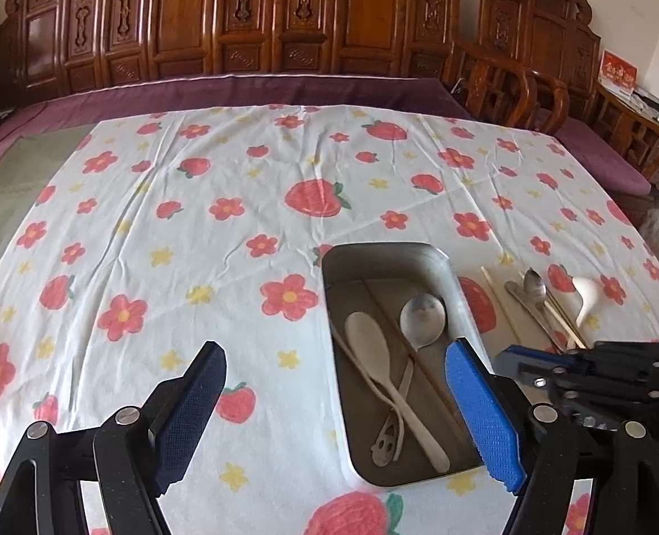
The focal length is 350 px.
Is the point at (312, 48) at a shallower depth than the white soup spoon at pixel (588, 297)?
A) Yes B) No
B) No
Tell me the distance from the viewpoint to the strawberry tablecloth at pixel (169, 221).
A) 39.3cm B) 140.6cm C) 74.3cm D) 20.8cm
A) 39.3cm
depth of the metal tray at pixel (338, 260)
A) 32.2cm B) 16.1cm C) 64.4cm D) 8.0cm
A) 32.2cm
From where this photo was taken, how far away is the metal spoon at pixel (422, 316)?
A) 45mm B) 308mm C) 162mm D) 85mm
B) 308mm
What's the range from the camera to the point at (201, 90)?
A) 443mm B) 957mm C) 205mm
B) 957mm
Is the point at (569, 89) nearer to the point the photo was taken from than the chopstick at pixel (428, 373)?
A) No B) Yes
A) No
